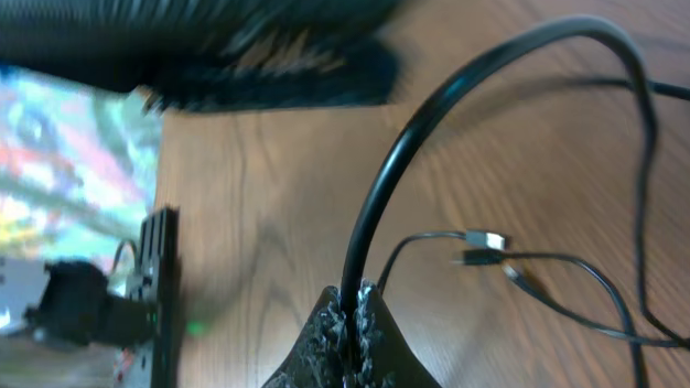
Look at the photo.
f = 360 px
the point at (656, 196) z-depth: 297mm
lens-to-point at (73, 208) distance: 1012mm
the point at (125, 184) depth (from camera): 998mm
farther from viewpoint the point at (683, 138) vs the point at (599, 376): The point at (683, 138)
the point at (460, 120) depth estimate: 429mm
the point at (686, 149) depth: 304mm
